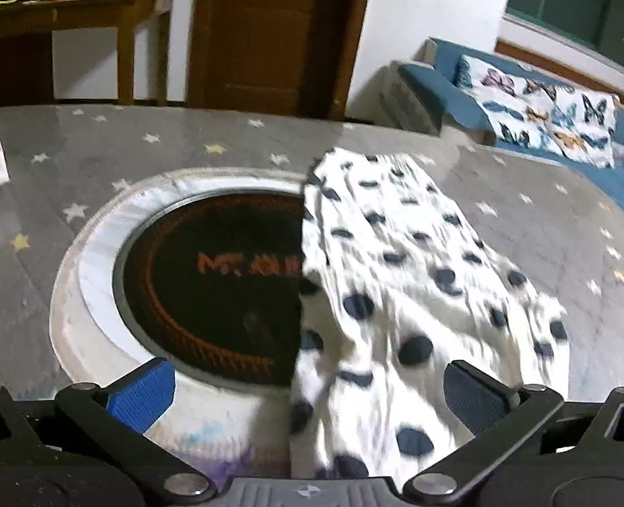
The range from the camera to the spot at pixel (x=478, y=6) is 191 centimetres.
The straight-line distance between the spot at pixel (x=429, y=397) and the spot at pixel (x=478, y=6) is 238 centimetres.
Given the spot at pixel (x=112, y=196) and the spot at pixel (x=450, y=498), the farther one from the lens is the spot at pixel (x=112, y=196).
The distance between the lens and the spot at pixel (x=555, y=91) is 199 centimetres.
